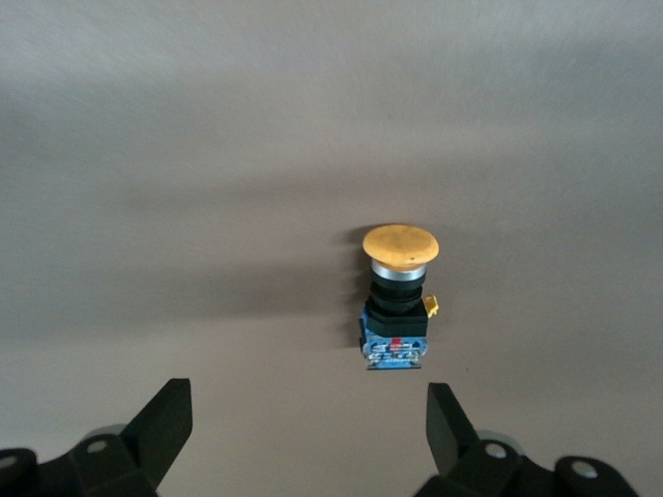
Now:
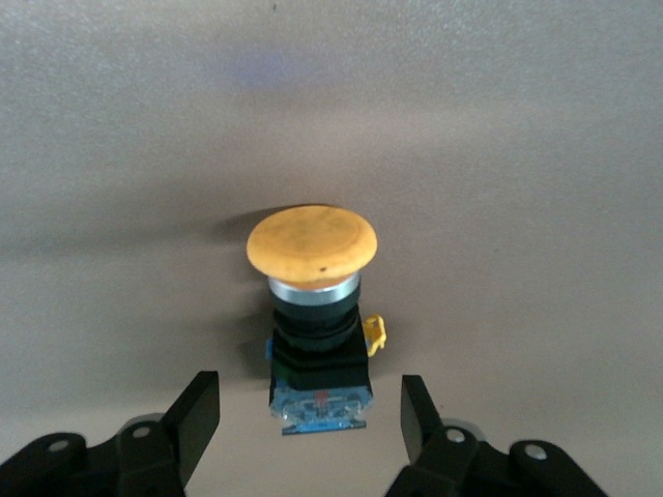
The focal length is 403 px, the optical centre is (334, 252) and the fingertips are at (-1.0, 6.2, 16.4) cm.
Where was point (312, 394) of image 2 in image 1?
[390, 340]
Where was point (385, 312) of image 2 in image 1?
[436, 293]
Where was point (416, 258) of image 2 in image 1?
[457, 260]
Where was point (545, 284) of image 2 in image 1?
[541, 282]
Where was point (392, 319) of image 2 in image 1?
[440, 299]
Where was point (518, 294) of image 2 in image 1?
[523, 289]
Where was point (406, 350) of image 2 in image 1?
[447, 323]
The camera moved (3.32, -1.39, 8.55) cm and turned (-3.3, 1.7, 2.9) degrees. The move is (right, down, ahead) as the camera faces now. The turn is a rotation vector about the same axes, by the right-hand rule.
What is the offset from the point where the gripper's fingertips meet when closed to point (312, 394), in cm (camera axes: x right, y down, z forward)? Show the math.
In image 1: (390, 340)
Lens distortion: small
Without the rotation = (390, 340) rotated by (3.3, -1.7, -2.9) degrees = (381, 313)
Parallax in y = 313 - 394 = -81 px
Pixels from centre = 313 - 252 = 61 px
Depth = (focal length * move down - pixels from centre * move ahead) / parallax = (403 * (-1.39) - 61 * 8.55) / (-81) = (-560.17 - 521.55) / (-81) = -1081.72 / (-81) = 13.4 cm
Right of the camera = (x - centre x) * depth / focal length = (312 - 334) * 13.4 / 403 = -0.7 cm
Down from the camera = (y - centre y) * depth / focal length = (394 - 252) * 13.4 / 403 = 4.7 cm
Offset = (right, down, depth) - fingertips = (-0.7, 4.7, 13.4) - (-1.0, 6.2, 16.4) = (0.3, -1.5, -3.0) cm
Between the fingers? maybe
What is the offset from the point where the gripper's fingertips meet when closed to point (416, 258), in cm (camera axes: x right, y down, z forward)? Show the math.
In image 1: (457, 260)
Lens distortion: small
Without the rotation = (457, 260) rotated by (3.3, -1.7, -2.9) degrees = (444, 231)
Parallax in x = 444 - 416 = 28 px
Pixels from centre = 444 - 334 = 110 px
Depth = (focal length * move right - pixels from centre * move ahead) / parallax = (403 * 3.32 - 110 * 8.55) / 28 = (1337.96 - 940.5) / 28 = 397.46 / 28 = 14.2 cm
Right of the camera = (x - centre x) * depth / focal length = (416 - 334) * 14.2 / 403 = 2.9 cm
Down from the camera = (y - centre y) * depth / focal length = (258 - 252) * 14.2 / 403 = 0.2 cm
Offset = (right, down, depth) - fingertips = (2.9, 0.2, 14.2) - (-1.0, 6.2, 16.4) = (3.9, -6.0, -2.2) cm
Between the fingers? no
